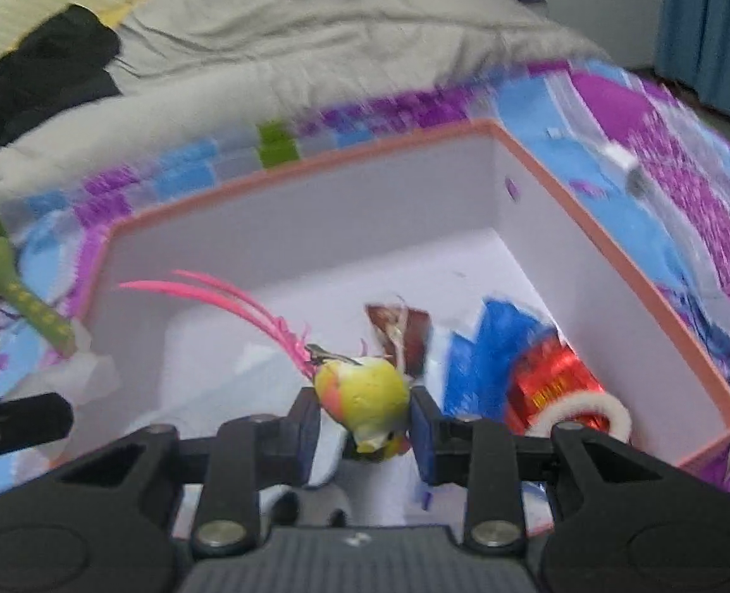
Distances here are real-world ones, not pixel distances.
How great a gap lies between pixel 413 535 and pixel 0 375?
1.769 ft

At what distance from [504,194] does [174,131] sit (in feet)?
1.418

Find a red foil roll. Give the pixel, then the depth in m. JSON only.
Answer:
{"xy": [555, 386], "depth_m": 0.280}

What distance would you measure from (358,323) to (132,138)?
1.395ft

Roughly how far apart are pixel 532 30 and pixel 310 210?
1.981 ft

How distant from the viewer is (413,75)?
0.619 meters

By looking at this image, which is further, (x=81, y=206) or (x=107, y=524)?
(x=81, y=206)

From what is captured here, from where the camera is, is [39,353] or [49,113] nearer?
[39,353]

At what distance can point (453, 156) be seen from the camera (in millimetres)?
380

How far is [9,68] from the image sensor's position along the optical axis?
0.763 meters

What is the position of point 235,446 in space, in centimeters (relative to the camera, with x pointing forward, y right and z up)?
(8.3, -2.4, -2.8)

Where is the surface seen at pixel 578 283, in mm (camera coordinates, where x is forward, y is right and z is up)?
(297, 145, 8)

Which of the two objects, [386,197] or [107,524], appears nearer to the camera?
[107,524]

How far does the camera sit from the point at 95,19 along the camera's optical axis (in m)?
0.884

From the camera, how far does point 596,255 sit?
0.862 ft

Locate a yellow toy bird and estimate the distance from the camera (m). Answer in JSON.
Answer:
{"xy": [362, 395], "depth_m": 0.129}

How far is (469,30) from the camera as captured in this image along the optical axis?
2.076 feet

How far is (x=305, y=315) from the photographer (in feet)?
1.331

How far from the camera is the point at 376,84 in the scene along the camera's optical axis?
61.2 centimetres
